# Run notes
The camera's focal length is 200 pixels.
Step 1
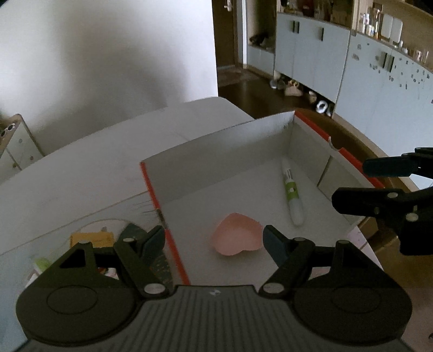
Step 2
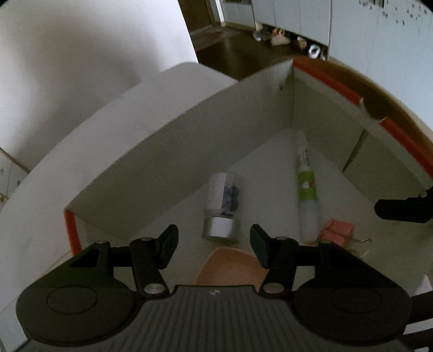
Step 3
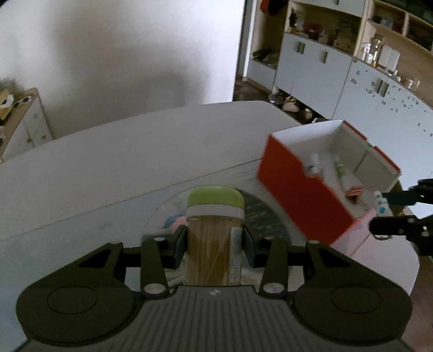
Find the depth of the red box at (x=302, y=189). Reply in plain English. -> I'd estimate 29.5 centimeters.
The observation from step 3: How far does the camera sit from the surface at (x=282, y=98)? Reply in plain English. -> I'd estimate 232.8 centimeters.
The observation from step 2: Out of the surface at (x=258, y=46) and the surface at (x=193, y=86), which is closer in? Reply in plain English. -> It looks like the surface at (x=193, y=86) is nearer.
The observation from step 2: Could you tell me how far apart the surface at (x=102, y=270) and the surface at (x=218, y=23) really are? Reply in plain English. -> ~297.8 centimeters
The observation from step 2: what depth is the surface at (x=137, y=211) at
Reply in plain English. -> Around 20.1 centimeters.
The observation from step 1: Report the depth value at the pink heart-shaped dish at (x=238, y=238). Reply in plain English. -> The camera is 26.5 centimeters from the pink heart-shaped dish at (x=238, y=238).
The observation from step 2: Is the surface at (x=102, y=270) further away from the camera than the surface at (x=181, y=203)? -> no
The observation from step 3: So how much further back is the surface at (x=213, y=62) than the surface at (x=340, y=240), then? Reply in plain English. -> Around 80.6 centimeters, I think.
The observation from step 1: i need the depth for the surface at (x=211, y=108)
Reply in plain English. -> It's about 52.5 centimeters away.
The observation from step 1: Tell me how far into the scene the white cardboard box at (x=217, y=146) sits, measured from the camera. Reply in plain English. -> Maybe 29.6 centimeters.
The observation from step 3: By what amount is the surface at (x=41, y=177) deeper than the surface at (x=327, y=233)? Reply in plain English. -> by 7.4 centimeters
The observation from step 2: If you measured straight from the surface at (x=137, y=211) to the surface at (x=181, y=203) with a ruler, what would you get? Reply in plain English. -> About 5.3 centimeters.
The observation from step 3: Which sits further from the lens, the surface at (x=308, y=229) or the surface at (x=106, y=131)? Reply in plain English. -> It's the surface at (x=106, y=131).
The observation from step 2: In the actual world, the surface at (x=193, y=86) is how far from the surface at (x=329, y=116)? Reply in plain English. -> I get 26.1 centimeters.
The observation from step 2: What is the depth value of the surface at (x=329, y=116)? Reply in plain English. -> Roughly 17.7 centimeters.
